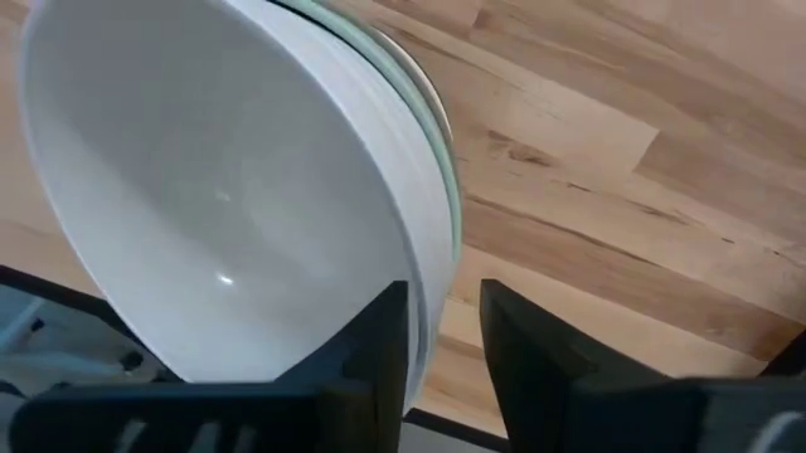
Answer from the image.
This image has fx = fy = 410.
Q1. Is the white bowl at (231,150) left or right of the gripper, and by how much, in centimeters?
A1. 8.9 cm to the left, roughly.

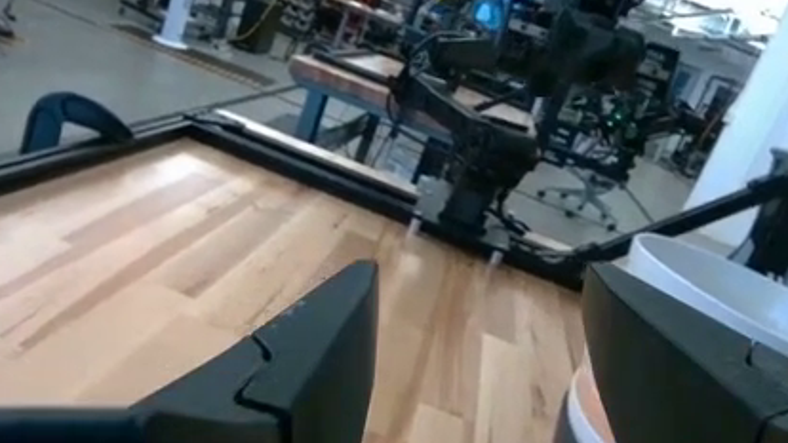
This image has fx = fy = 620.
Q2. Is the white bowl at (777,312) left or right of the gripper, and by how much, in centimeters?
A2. 19.2 cm to the right, roughly.

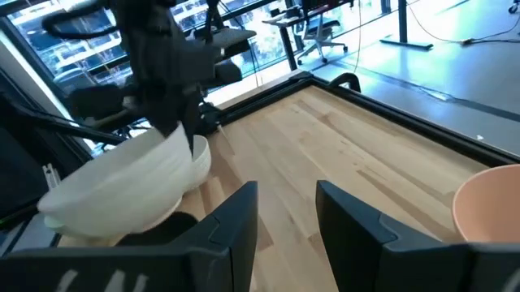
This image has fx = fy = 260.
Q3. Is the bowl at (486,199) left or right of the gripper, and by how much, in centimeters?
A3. 22.8 cm to the right, roughly.

